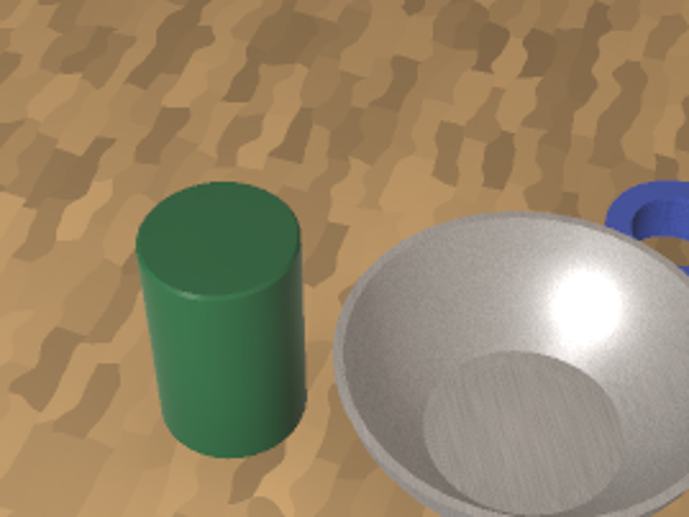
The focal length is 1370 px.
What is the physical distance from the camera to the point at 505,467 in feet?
1.348

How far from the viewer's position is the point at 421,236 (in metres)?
0.425

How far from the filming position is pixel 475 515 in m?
0.357

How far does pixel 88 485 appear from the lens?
0.412 metres

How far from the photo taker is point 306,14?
571 mm

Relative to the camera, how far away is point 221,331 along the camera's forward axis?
1.225 ft

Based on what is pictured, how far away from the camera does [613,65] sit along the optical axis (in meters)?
0.547

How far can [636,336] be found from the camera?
42.7 centimetres

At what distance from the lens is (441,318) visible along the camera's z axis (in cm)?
43.6
